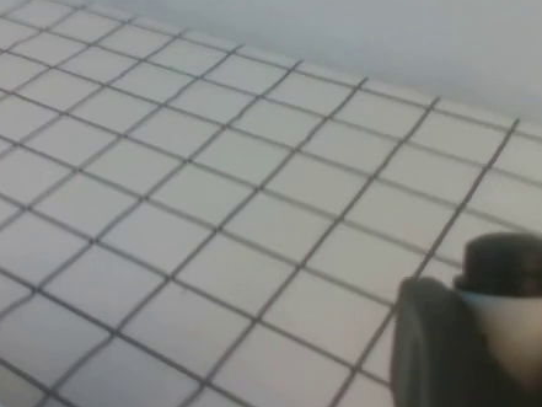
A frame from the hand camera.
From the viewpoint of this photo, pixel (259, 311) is 13 inches away.
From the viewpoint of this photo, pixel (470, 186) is 16 inches away.
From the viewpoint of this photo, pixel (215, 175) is 16 inches away.
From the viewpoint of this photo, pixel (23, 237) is 15 inches away.
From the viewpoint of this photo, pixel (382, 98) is 19 inches away.
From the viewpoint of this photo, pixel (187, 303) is 13 inches away.
